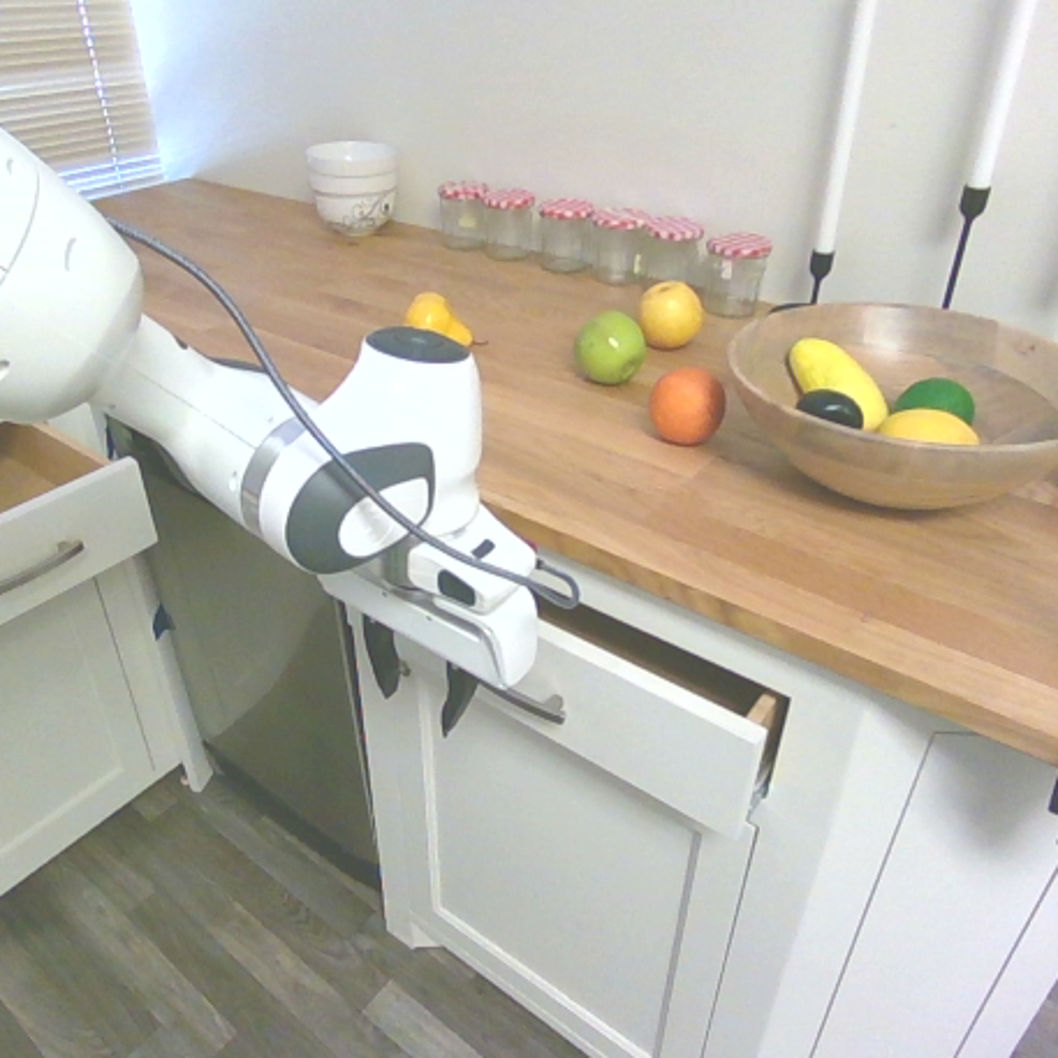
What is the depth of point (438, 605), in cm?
67.2
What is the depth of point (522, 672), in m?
0.653
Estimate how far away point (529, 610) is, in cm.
64.0
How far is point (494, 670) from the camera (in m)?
0.659
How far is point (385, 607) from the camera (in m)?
0.716
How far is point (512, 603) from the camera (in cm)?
63.2
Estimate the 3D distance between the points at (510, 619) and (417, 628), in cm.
10.2
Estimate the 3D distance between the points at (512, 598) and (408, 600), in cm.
9.7
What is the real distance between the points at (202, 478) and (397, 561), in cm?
14.6
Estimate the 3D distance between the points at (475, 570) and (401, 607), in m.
0.110
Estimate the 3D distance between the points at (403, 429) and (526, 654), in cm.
20.2
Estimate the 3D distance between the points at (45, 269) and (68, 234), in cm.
1.9
